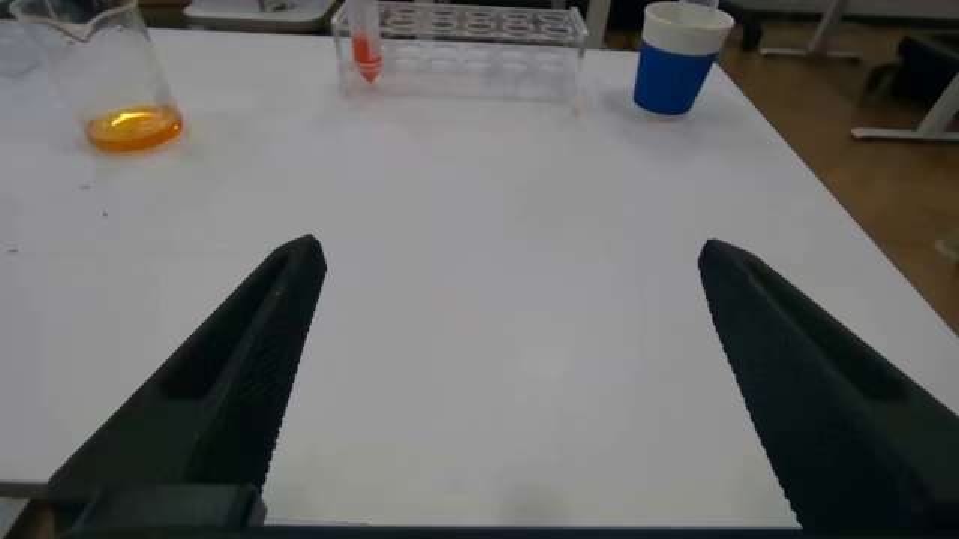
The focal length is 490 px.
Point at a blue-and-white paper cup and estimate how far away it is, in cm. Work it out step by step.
Position in the image: (670, 42)
Edge pixels: (640, 54), (712, 63)
Size in pixels = √((712 - 640)² + (63 - 54)²) = 73 px
Real size ≈ 6.5 cm
Depth = focal length × real size / size in pixels = 490 × 6.5 / 73 = 43.6 cm
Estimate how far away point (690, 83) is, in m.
0.459
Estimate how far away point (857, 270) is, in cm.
34.0
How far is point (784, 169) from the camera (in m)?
0.430
